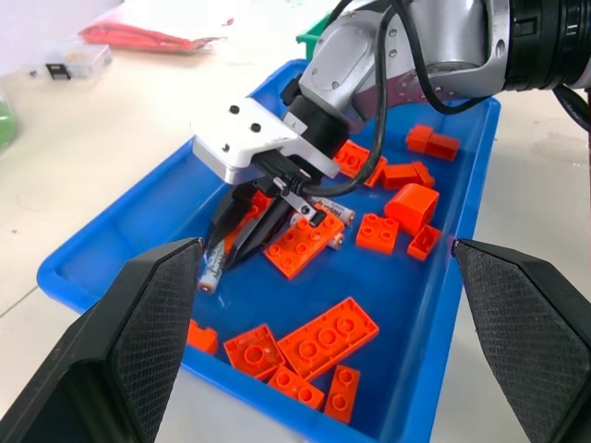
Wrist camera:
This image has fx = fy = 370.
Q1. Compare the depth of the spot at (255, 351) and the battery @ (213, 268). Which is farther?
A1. battery @ (213, 268)

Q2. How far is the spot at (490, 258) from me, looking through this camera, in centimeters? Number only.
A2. 8

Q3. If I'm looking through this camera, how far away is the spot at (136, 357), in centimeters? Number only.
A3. 6

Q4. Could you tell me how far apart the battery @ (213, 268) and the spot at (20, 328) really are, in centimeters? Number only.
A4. 13

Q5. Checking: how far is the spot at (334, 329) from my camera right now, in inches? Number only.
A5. 9

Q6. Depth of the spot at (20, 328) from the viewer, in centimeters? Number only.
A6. 24

